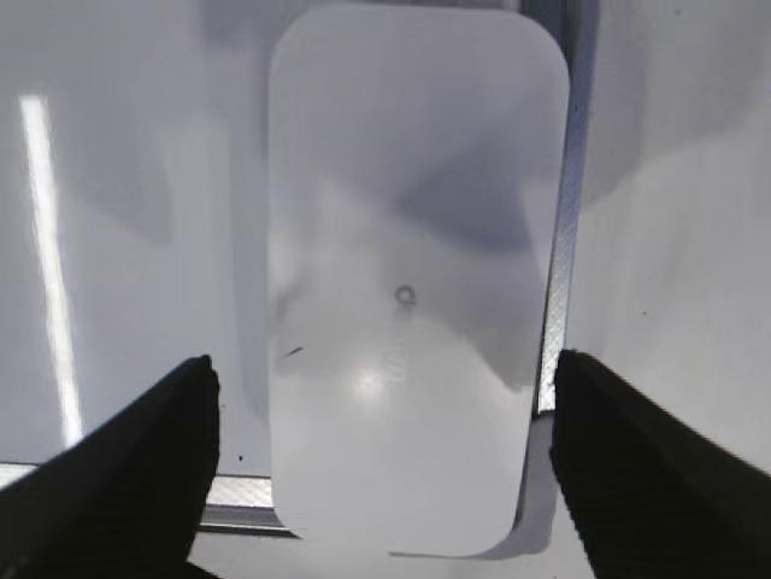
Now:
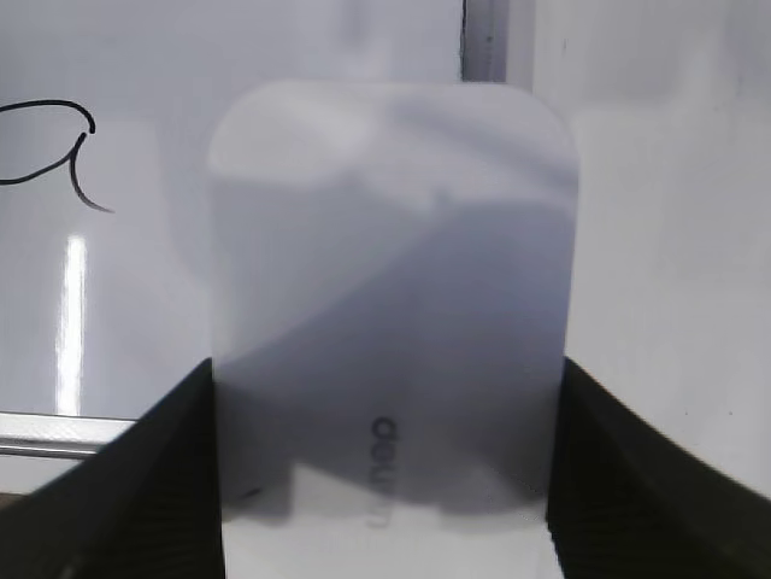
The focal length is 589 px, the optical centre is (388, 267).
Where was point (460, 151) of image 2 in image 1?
out of view
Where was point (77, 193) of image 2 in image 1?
out of view
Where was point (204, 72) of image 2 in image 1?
out of view
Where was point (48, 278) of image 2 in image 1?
out of view
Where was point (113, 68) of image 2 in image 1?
out of view
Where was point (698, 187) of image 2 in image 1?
out of view
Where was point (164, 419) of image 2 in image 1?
on the gripper
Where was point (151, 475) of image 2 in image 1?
on the gripper
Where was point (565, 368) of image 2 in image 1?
on the gripper
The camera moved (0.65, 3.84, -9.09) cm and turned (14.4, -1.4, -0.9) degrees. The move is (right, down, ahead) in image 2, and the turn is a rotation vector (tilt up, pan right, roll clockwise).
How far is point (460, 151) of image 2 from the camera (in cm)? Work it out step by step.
Match in image 1: out of view, so can't triangulate
Depth by eye ≈ 10.0 cm
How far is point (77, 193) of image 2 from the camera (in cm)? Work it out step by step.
Match in image 1: out of view, so can't triangulate
Depth by eye ≈ 25.9 cm
